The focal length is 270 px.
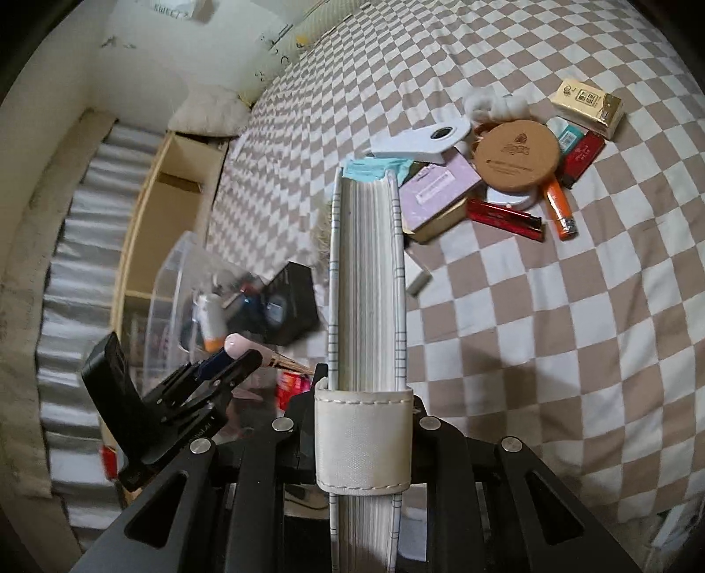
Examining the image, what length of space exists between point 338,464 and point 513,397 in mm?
196

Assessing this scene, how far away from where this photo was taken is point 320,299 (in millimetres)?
408

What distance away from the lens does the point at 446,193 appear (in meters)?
0.249

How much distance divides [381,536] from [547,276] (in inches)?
8.89

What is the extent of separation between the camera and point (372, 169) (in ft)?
1.038

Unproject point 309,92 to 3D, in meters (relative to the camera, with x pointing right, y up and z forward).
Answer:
(-0.128, 0.591, 0.589)

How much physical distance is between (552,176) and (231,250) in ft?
2.413

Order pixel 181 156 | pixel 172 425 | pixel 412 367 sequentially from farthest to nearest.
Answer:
1. pixel 181 156
2. pixel 412 367
3. pixel 172 425

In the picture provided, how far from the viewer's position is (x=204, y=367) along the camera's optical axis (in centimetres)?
22.6

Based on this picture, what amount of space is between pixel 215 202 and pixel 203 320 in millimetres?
709

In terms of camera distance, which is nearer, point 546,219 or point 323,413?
point 323,413

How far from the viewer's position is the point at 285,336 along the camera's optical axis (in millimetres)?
416

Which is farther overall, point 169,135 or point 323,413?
point 169,135

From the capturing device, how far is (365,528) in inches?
2.54

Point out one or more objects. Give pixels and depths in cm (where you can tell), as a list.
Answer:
- wooden shelf (149, 229): 88.6 cm
- white grid-covered notebook (365, 282): 8.3 cm
- container (176, 282)
- round cork lid (515, 157): 20.0 cm

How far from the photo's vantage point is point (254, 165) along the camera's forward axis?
70.0 centimetres

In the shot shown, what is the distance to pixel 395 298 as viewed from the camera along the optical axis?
0.080 meters

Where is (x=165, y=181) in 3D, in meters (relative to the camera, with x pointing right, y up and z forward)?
(-0.899, 0.576, 0.965)
